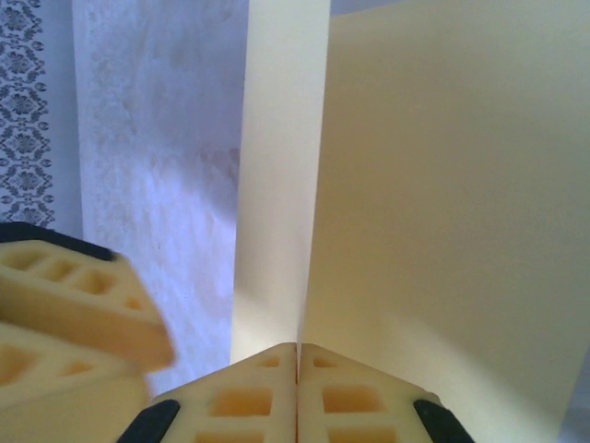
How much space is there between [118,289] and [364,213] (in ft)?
0.26

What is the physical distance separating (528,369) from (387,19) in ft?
0.34

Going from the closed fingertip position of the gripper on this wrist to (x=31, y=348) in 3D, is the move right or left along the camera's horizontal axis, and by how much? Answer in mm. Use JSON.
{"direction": "left", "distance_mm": 61}

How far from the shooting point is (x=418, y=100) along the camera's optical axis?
0.10 metres

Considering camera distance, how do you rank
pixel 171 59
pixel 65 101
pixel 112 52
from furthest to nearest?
1. pixel 65 101
2. pixel 112 52
3. pixel 171 59

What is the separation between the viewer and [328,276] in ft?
0.45

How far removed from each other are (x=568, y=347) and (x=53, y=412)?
0.364ft

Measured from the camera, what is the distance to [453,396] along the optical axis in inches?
3.98

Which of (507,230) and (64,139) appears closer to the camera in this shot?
(507,230)

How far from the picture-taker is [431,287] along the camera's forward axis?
0.10 meters

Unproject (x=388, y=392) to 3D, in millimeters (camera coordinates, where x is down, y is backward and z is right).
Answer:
(31, -67, 17)

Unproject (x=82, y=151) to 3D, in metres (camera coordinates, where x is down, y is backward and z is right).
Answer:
(-0.112, -0.546, -0.323)

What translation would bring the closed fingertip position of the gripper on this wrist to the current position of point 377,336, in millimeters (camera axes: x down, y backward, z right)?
(2, -28, 27)

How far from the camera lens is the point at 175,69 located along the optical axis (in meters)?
0.24

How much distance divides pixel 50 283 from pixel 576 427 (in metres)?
0.14

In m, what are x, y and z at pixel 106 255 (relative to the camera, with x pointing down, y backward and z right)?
(0.010, -0.120, -0.063)

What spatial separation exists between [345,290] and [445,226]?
0.151 feet

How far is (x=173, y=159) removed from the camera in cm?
25.3

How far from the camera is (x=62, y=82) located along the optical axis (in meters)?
0.57

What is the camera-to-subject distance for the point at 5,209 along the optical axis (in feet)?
1.87

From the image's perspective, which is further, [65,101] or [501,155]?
[65,101]

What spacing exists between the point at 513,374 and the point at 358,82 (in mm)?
95

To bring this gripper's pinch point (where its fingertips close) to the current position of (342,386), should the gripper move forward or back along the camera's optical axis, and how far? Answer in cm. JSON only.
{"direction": "back", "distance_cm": 2.2}

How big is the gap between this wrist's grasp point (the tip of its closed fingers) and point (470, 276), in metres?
0.05

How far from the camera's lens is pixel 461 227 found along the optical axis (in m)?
0.10

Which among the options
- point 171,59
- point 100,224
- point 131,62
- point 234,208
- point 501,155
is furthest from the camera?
point 100,224

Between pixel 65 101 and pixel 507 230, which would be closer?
pixel 507 230
